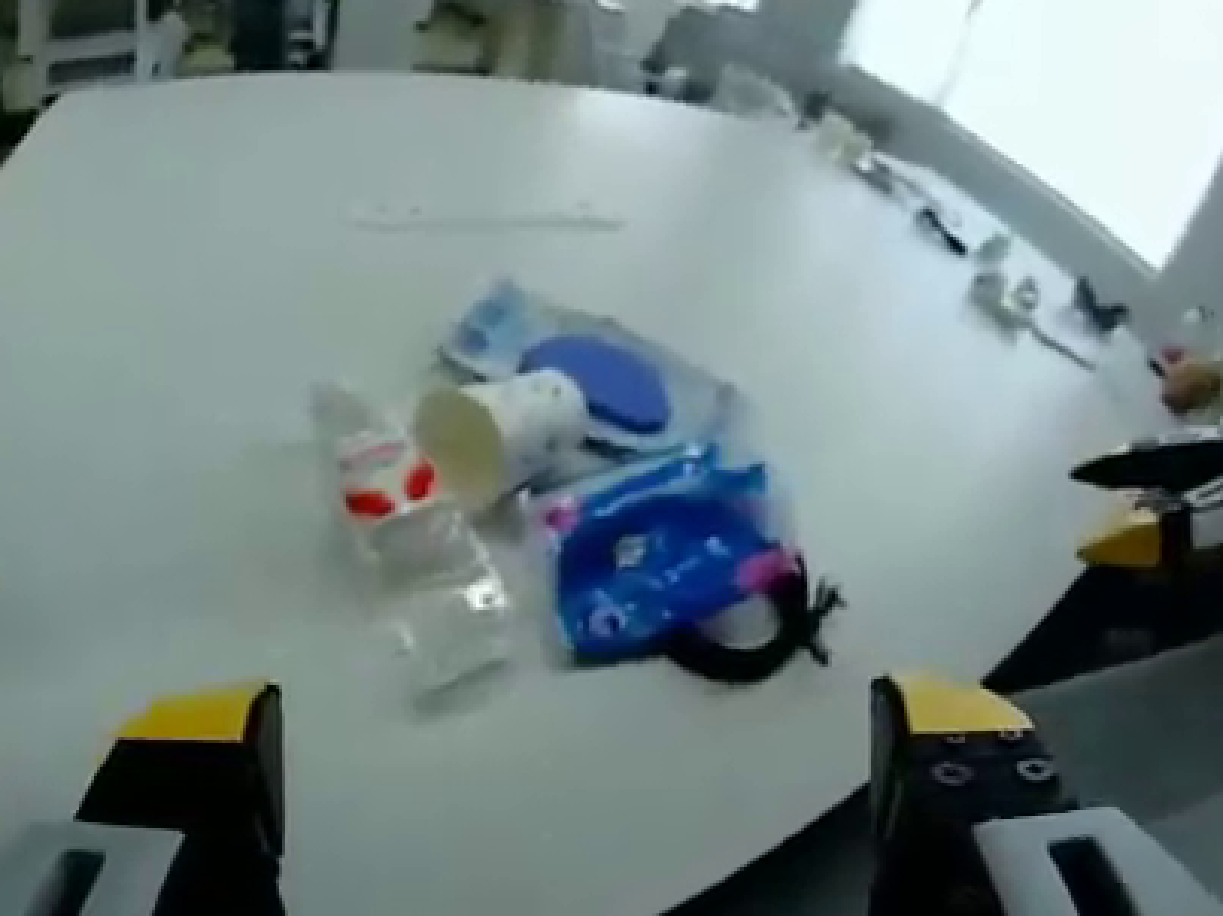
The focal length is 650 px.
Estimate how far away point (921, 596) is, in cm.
38.5
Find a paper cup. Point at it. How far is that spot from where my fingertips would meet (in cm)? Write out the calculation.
Where the fingertips would meet: at (541, 668), depth ≈ 12.4 cm
Paper cup: at (496, 435), depth ≈ 31.4 cm
Forward = object depth - fingertip depth = 31.4 - 12.4 = 19.0 cm
Right of the fingertips ≈ -2.6 cm
Down from the fingertips ≈ -4.3 cm
Distance = √(forward² + right² + down²) = √(19.0² + (-2.6)² + (-4.3)²) = 19.7 cm
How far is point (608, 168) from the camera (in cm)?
82.5
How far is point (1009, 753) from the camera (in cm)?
7.2
